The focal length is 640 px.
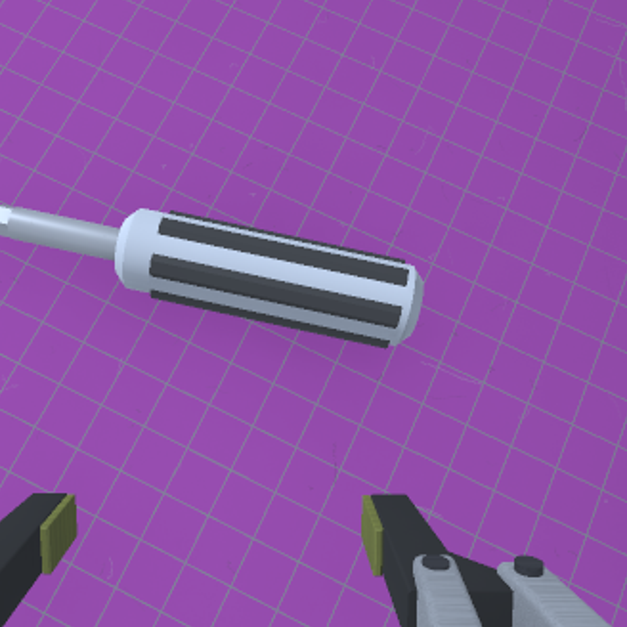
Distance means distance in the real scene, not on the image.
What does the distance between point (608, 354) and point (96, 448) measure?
13.9 centimetres

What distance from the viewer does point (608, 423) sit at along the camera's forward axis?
17.7 centimetres

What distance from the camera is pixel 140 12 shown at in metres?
0.199

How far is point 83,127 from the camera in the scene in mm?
185

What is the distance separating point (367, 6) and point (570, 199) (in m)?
0.086

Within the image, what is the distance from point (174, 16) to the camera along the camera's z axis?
0.199 meters

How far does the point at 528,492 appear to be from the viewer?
0.555ft

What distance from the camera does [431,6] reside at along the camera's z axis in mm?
210

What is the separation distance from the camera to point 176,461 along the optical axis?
161 millimetres

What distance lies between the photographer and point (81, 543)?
152mm

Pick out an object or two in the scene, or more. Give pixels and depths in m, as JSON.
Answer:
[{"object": "screwdriver", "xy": [236, 270], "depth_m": 0.155}]

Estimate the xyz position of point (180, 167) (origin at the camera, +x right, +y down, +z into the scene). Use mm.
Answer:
(-39, -42, 185)

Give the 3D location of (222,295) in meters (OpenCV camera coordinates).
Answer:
(-0.023, -0.004, 0.158)
